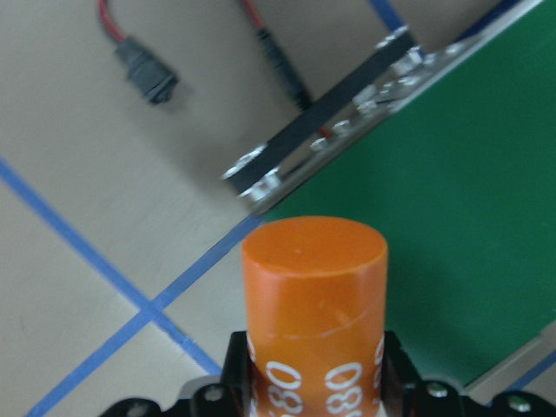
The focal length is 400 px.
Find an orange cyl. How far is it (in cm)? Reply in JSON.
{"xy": [315, 269], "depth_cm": 11.3}
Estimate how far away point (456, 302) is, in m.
0.214
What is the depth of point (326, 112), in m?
0.203
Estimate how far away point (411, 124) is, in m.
0.193
